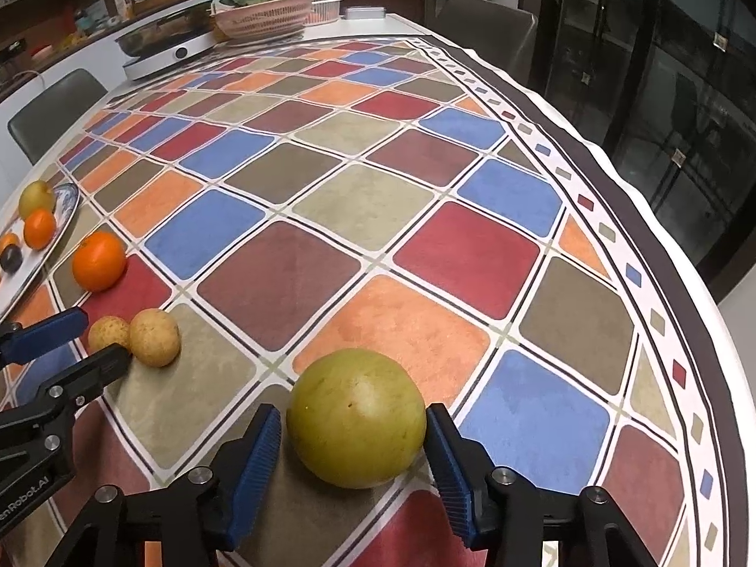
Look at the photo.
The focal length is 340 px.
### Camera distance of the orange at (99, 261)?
16.2 cm.

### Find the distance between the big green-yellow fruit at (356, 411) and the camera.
9.4 cm.

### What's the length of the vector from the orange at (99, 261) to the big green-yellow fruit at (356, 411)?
18.1 cm.

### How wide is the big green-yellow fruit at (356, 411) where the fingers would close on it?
4.4 cm.

